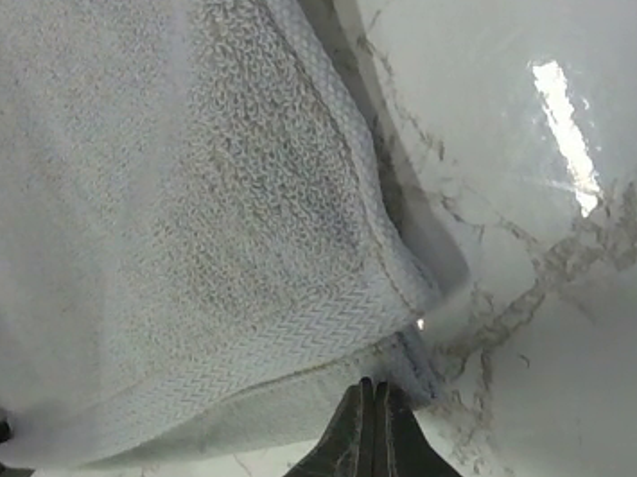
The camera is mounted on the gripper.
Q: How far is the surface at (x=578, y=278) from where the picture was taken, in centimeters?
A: 11.5 centimeters
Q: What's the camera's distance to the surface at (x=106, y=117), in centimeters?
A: 17.4 centimeters
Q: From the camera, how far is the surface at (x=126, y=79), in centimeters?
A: 16.4 centimeters
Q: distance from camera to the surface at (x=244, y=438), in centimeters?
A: 19.1 centimeters
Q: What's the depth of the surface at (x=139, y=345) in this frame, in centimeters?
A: 19.4 centimeters
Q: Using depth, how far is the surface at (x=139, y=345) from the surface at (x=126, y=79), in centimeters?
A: 7.1 centimeters
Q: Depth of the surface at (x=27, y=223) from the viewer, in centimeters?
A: 21.5 centimeters
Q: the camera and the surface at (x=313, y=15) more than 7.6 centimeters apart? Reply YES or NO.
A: YES
